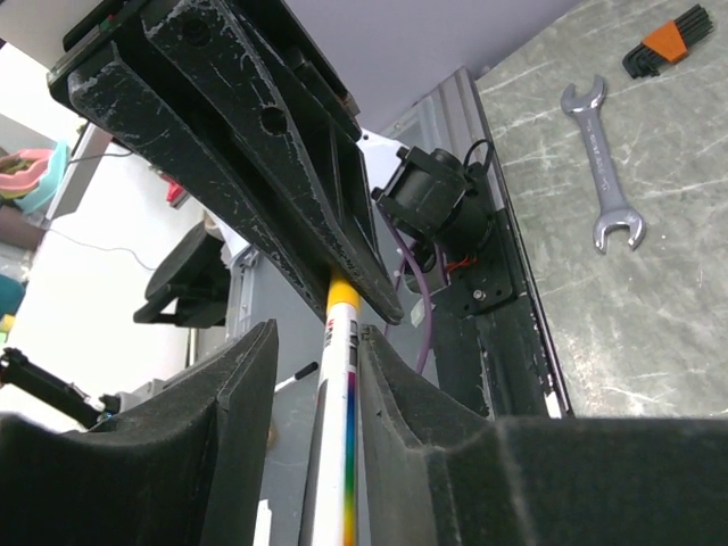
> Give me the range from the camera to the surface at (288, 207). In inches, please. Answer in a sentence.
From the lens, the surface at (288, 207) is about 6in away.
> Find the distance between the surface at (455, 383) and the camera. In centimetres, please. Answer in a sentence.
The camera sees the surface at (455, 383) at a depth of 52cm.
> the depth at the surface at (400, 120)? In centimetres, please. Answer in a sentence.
The range from the camera to the surface at (400, 120) is 79cm.
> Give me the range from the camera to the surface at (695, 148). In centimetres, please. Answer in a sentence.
In this image, the depth of the surface at (695, 148) is roughly 45cm.
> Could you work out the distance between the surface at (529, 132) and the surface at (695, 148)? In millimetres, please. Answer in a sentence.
The estimated distance from the surface at (695, 148) to the surface at (529, 132) is 183mm.
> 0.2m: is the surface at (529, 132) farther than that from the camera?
yes
